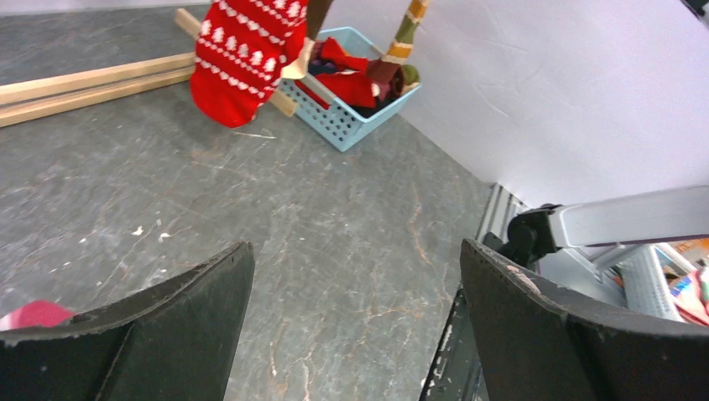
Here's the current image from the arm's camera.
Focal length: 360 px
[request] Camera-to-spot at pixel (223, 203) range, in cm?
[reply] 44.5
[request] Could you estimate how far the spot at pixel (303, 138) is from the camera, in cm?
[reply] 60.3
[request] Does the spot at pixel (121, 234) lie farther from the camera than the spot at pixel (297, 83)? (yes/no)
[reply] no
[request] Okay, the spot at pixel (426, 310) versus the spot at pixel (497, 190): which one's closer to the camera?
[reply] spot at pixel (426, 310)
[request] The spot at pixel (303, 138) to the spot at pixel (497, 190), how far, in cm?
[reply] 48.0
